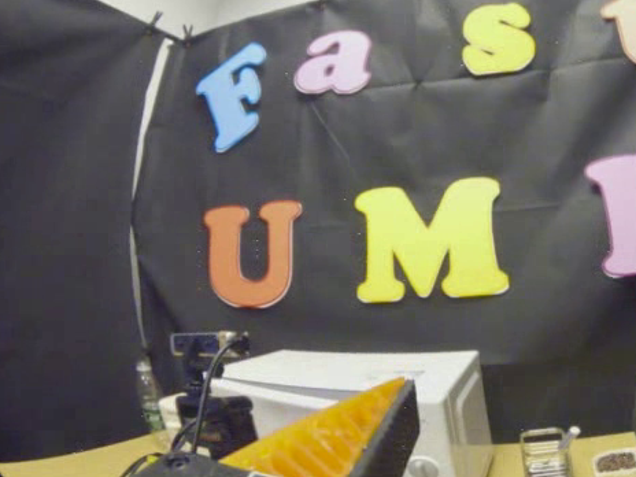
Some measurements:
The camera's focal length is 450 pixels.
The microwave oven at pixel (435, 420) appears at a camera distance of 493 millimetres.
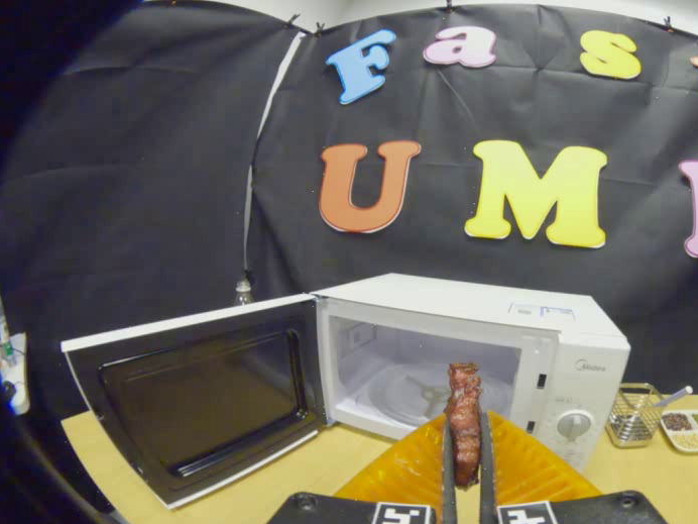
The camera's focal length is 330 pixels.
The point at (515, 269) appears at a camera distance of 699 millimetres.
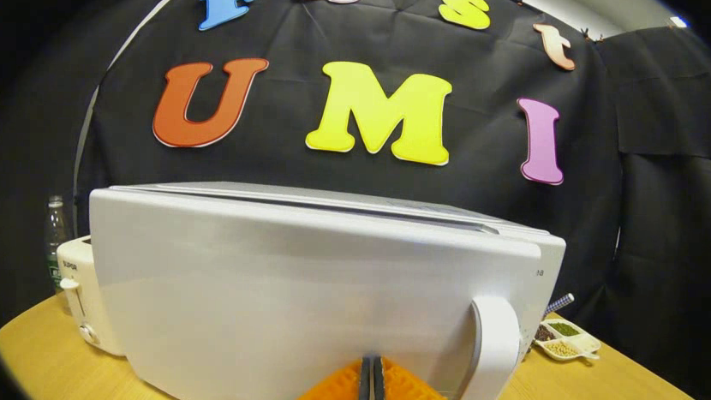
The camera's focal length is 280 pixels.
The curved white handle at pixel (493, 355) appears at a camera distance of 96 millimetres.
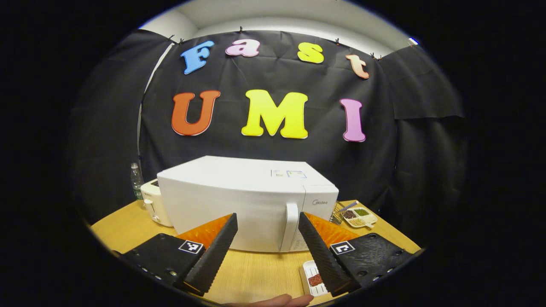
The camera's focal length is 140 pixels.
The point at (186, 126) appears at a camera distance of 617 millimetres.
